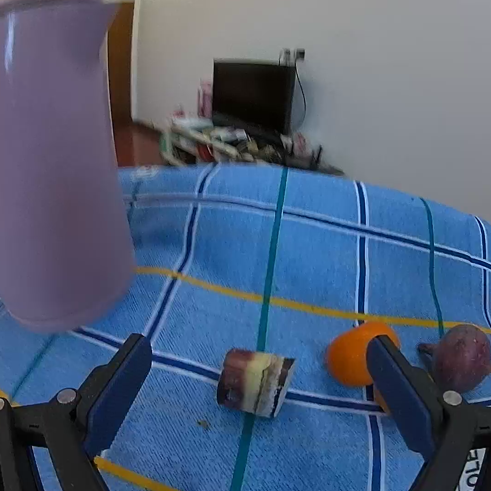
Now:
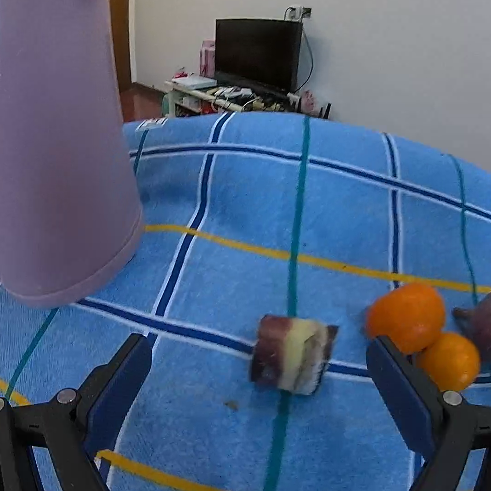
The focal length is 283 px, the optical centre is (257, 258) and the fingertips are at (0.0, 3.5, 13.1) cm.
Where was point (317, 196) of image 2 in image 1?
[289, 245]
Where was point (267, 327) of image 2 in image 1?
[232, 358]
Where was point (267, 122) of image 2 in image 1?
[248, 175]
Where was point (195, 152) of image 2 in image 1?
[182, 204]
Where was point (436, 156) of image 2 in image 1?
[406, 201]
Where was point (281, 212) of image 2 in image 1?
[257, 259]
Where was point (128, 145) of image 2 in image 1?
[123, 190]
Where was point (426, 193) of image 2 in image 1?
[394, 237]
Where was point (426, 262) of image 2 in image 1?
[393, 302]
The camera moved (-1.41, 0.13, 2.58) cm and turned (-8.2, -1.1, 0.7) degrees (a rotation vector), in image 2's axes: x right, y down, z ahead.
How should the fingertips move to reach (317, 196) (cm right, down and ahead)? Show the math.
In image 1: (289, 245)
Lens distortion: too large to triangulate
Depth ~ 20.7 cm
Right of the camera ~ 4.5 cm
Down from the camera ~ -4.7 cm
From the fingertips = (right, down, depth) - fingertips = (4.5, -4.7, 20.7) - (0.0, 3.5, 13.1) = (4.5, -8.2, 7.6) cm
Between the fingers? no
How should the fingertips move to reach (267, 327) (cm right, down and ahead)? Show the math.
In image 1: (232, 358)
Lens distortion: small
Corrected for the turn = (232, 358) rotated by (8.2, 1.1, -0.7) degrees = (239, 314)
Shift in x = 239 - 267 = -28 px
Pixels from centre = 239 - 257 = -18 px
Depth = (focal length * move right - pixels from centre * move ahead) / shift = (283 * (-1.41) - (-18) * 2.58) / (-28) = (-399.03 - (-46.44)) / (-28) = -352.59 / (-28) = 12.6 cm
Right of the camera = (x - centre x) * depth / focal length = (267 - 257) * 12.6 / 283 = 0.4 cm
Down from the camera = (y - centre y) * depth / focal length = (327 - 258) * 12.6 / 283 = 3.1 cm
From the fingertips = (right, down, depth) - fingertips = (0.4, 3.1, 12.6) - (0.0, 3.5, 13.1) = (0.4, -0.4, -0.5) cm
Between the fingers? yes
